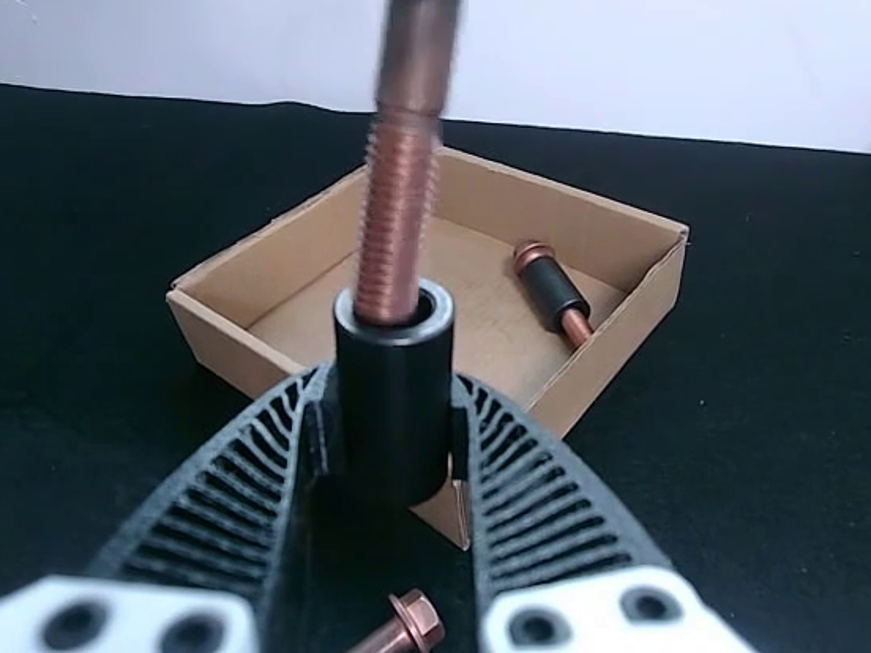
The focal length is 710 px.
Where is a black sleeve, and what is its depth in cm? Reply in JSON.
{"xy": [390, 346], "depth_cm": 10.5}
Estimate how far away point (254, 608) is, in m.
0.078
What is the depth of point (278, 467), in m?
0.100
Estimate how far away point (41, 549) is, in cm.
25.1
